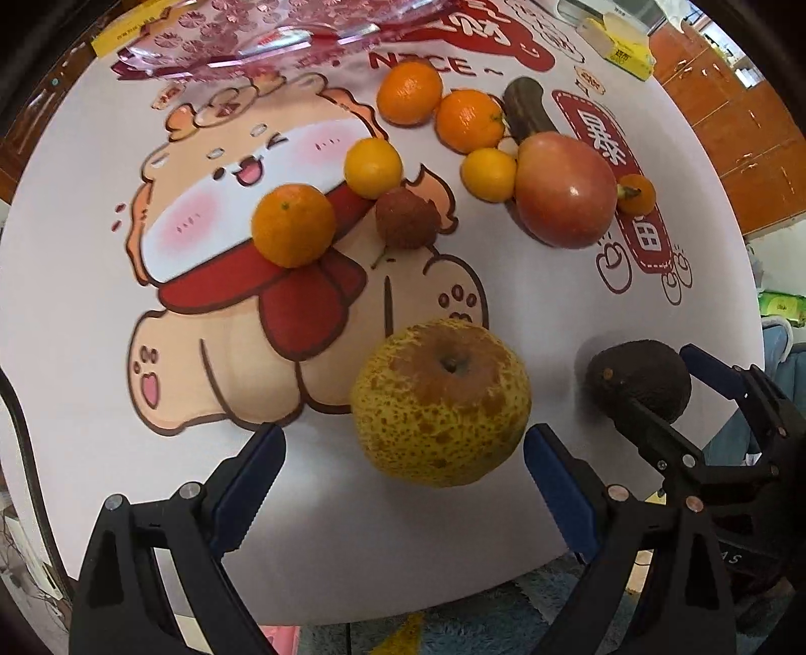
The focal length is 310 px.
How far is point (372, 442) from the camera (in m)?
0.104
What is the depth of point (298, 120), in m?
0.157
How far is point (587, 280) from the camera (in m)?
0.180
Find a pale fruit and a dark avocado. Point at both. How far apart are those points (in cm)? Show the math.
Pale fruit: at (441, 399), depth: about 9.6 cm
Dark avocado: at (648, 372), depth: about 13.1 cm
Offset in the image plane: about 12.4 cm
Depth offset = 13.1 - 9.6 = 3.5 cm
Total distance = sqrt(offset in the image plane^2 + depth offset^2) = sqrt(12.4^2 + 3.5^2) = 12.9 cm
